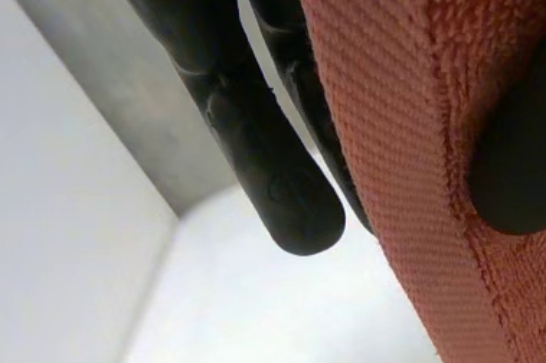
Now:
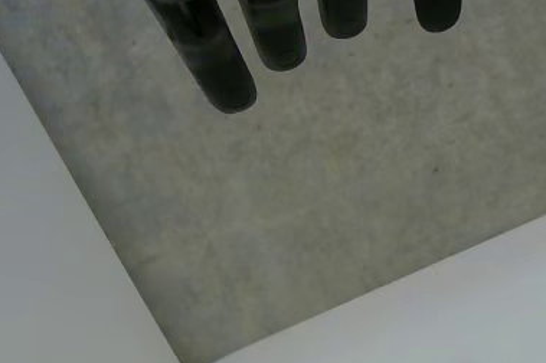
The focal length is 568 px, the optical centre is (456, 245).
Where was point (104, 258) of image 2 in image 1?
[79, 104]
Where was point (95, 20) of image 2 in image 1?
out of view
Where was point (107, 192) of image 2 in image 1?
[67, 31]
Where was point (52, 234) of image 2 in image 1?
[25, 81]
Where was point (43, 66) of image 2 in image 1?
out of view
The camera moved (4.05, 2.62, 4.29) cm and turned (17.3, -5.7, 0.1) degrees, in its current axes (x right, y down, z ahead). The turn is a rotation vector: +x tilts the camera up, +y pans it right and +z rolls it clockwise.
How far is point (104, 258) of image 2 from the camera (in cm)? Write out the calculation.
Same point in image 1: (79, 104)
Lens distortion: small
With the camera's turn undone = (79, 104) rotated by (-17.3, 5.7, -0.1) degrees = (164, 282)
Parallax in x = 164 - 104 = 60 px
Pixels from centre = 164 - 456 = -292 px
Depth = (focal length × move right - pixels from centre × move ahead) / parallax = (568 × 4.05 - (-292) × 4.29) / 60 = (2300.4 - (-1252.68)) / 60 = 3553.08 / 60 = 59.2 cm
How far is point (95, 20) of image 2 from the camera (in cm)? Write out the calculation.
Same point in image 1: out of view, so can't triangulate
Depth ≈ 57.5 cm
